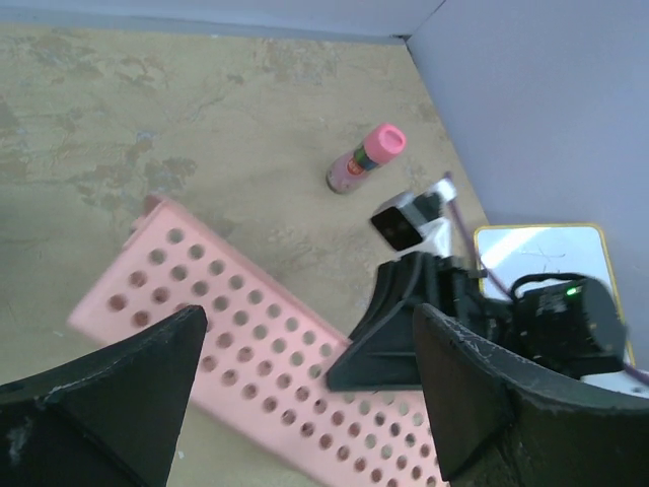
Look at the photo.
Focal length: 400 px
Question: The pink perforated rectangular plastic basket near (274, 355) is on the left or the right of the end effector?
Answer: left

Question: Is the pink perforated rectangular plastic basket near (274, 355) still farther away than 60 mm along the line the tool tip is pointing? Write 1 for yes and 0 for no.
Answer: 0

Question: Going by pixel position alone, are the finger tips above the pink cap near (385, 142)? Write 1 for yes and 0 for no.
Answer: 0

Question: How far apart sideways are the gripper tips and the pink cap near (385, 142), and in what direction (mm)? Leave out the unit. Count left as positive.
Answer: -78

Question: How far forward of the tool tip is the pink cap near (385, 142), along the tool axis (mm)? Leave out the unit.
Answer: 327

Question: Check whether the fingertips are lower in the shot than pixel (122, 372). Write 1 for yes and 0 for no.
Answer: 0

